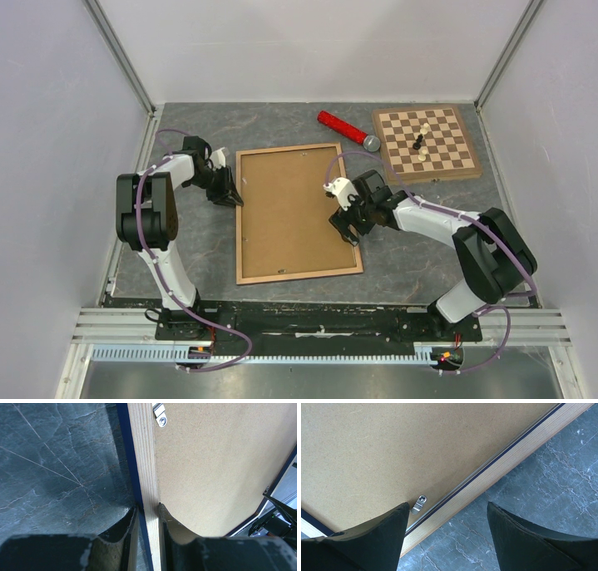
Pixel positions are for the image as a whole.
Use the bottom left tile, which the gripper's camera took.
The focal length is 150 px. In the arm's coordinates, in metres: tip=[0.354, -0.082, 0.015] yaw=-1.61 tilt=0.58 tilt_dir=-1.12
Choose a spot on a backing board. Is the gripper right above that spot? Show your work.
Backing board: at (217, 466)
Going straight down, the gripper lands at: (146, 502)
Error right in the image: about 0.091 m
Error up in the image: about 0.021 m
Image right, in the arm's axes = (cos(yaw), sin(yaw)) = (cos(-1.61), sin(-1.61)) = (-0.039, -0.999)
Image up, in the arm's axes = (-sin(yaw), cos(yaw)) = (0.999, -0.039)
Move = error right * image right + error up * image up = 0.091 * (-0.039, -0.999) + 0.021 * (0.999, -0.039) = (0.017, -0.092) m
Goal = tip + move = (0.354, -0.082) + (0.017, -0.092) = (0.371, -0.174) m
Length of the move = sqrt(0.017^2 + (-0.092)^2) = 0.094 m
Lined up (within 0.02 m)? 0.094 >= 0.02, so no
